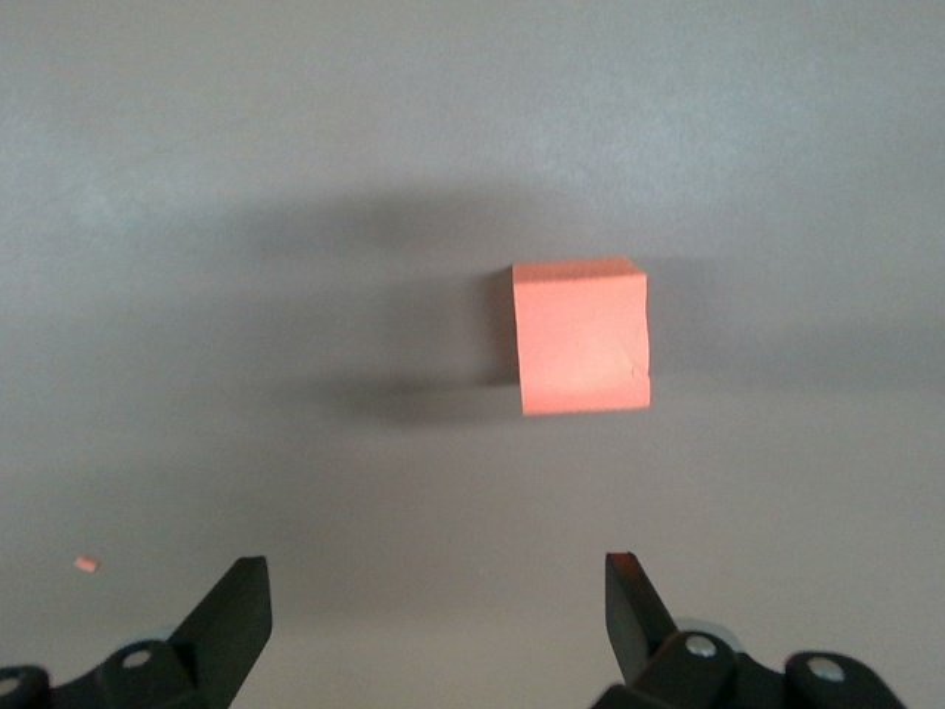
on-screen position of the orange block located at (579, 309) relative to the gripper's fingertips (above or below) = above
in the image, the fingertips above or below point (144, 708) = above
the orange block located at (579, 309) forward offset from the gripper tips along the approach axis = 11.0 centimeters
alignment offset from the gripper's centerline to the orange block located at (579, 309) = right 6.0 centimeters / up 6.9 centimeters
